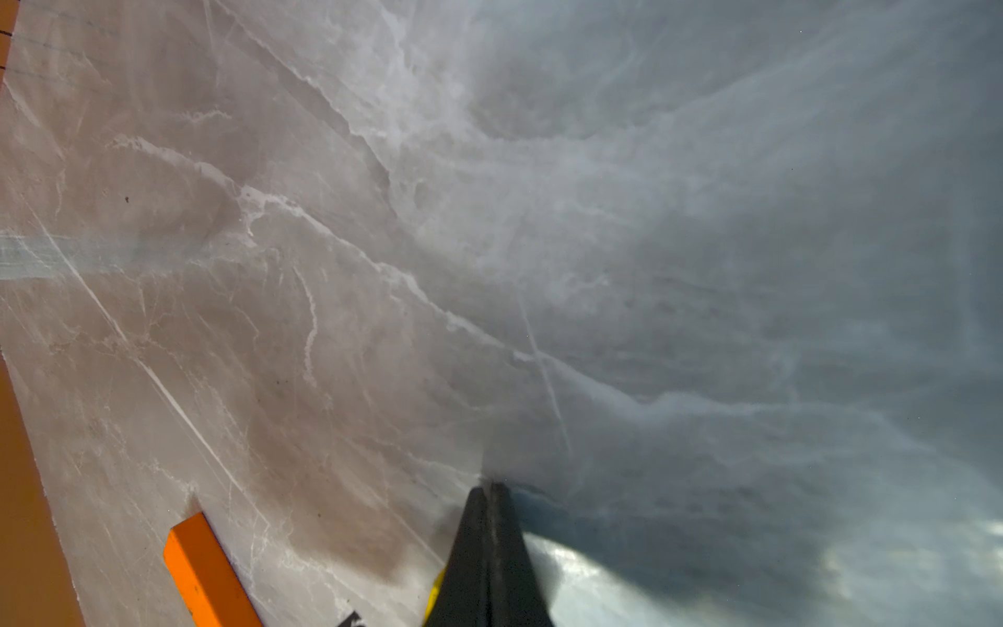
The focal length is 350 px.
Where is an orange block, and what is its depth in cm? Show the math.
Location: (200, 569)
Edges: (181, 595), (232, 568)
Span in pixels = √((232 − 181)² + (595 − 568)²) = 58 px
Real span ≈ 2.9 cm
Distance = focal length × real span ÷ span in pixels = 350 × 2.9 ÷ 58 = 17.5 cm
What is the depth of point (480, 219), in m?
0.09
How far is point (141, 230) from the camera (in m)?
0.18
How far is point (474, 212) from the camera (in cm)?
8.8
